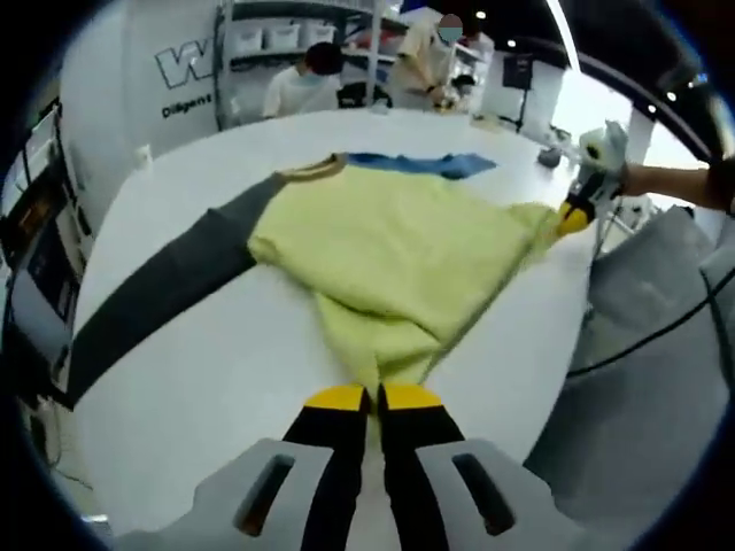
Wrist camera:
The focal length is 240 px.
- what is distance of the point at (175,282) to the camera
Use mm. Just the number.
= 200
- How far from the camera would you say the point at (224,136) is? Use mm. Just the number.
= 642
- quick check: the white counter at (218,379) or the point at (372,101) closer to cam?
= white counter at (218,379)
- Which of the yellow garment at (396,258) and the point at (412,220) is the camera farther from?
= point at (412,220)
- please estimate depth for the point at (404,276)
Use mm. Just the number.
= 227
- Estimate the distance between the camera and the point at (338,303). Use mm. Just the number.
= 199
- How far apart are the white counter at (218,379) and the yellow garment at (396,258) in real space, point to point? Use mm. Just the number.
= 197
